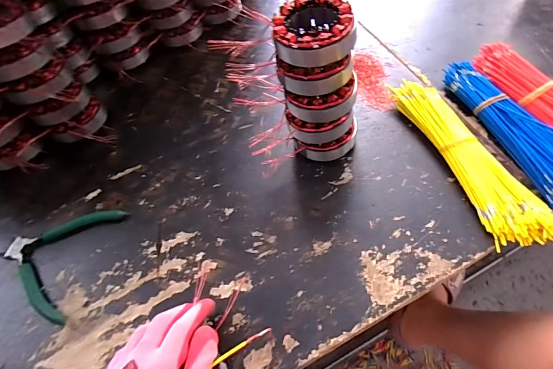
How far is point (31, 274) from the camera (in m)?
0.412
